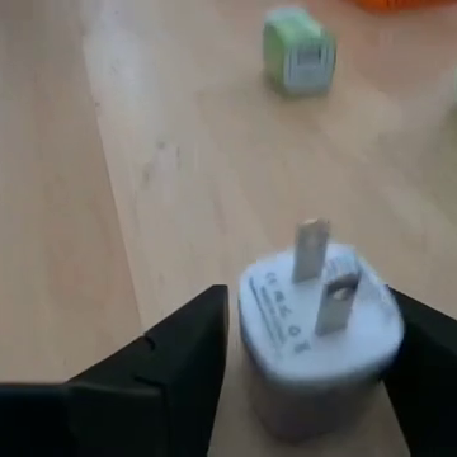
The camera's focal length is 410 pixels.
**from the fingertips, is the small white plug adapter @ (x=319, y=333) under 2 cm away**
no

